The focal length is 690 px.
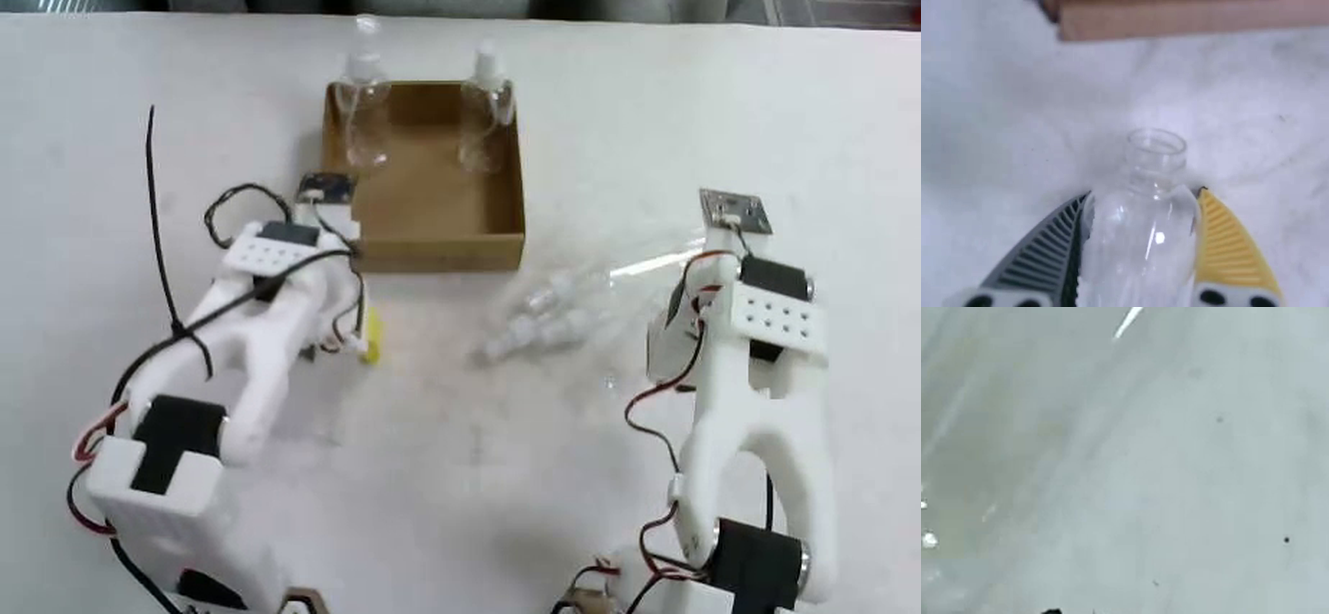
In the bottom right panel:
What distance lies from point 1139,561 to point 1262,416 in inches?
1.78

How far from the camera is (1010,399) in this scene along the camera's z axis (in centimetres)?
15.6

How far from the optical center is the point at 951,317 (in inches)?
5.90

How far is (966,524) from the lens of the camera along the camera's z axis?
16.6cm

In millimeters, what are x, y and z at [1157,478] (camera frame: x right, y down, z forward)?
(8, 4, 163)

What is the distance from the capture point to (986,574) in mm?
171

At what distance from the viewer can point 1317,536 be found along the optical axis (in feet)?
0.552

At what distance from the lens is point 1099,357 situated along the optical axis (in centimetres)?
15.3

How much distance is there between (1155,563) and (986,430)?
0.052m

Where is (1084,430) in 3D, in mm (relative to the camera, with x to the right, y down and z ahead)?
(-9, -7, 158)

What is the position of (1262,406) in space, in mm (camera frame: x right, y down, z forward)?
(31, -12, 158)

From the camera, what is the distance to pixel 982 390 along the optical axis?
155 mm

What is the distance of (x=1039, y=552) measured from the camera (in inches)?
6.64

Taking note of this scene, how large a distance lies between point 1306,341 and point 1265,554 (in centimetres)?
5.1

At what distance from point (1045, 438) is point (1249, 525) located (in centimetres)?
5.3

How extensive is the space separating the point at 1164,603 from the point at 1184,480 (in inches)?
1.30

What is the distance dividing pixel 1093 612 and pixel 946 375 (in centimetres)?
6.9

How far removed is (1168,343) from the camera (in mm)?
153
